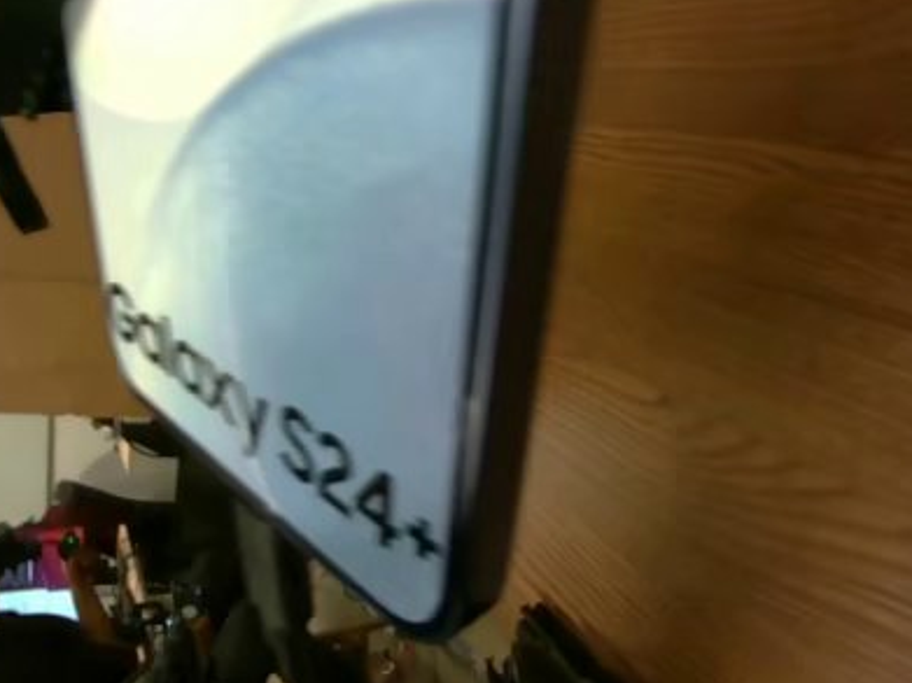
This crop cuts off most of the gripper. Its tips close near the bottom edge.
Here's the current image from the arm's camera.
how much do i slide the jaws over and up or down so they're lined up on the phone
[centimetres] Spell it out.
left: zero centimetres; up: seven centimetres
